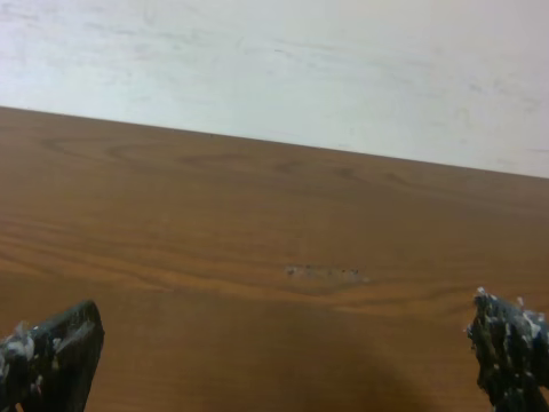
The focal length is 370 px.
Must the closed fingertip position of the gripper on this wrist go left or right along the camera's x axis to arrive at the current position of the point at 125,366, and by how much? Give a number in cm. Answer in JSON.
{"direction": "left", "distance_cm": 10.3}

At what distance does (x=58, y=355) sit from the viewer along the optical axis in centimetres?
7.7

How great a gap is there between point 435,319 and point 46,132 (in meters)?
0.55

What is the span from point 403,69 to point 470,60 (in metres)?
0.09

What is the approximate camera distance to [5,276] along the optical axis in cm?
30.7

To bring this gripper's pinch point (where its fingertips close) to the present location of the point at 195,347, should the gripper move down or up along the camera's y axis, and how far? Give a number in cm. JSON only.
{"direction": "down", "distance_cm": 6.9}

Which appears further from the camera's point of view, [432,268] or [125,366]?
[432,268]

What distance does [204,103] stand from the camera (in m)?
0.56

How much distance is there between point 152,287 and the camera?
314mm

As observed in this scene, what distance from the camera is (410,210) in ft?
1.51

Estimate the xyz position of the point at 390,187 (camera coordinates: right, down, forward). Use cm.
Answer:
(16.0, -2.6, 50.7)

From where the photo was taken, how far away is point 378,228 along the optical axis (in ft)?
1.38

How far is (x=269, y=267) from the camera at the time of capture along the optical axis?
1.143 ft

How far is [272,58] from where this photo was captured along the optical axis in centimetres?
52.2

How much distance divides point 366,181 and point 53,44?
0.49 metres

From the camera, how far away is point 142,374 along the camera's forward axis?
0.820 ft

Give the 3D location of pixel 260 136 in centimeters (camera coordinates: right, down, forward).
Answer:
(-2.2, -10.9, 58.3)

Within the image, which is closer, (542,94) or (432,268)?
(432,268)

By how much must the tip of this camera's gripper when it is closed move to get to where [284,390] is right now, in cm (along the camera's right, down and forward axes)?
(0.5, 9.1, 15.6)

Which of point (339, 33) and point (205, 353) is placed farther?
point (339, 33)

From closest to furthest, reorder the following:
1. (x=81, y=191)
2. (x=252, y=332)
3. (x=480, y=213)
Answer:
(x=252, y=332) < (x=81, y=191) < (x=480, y=213)

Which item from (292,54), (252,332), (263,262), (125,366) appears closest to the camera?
(125,366)

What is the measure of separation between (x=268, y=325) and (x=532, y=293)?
0.27 m

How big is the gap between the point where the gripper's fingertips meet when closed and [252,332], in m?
0.20

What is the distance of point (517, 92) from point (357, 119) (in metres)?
0.23

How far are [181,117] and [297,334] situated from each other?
406 mm

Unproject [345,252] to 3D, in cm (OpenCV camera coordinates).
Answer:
(7.4, 4.7, 38.0)
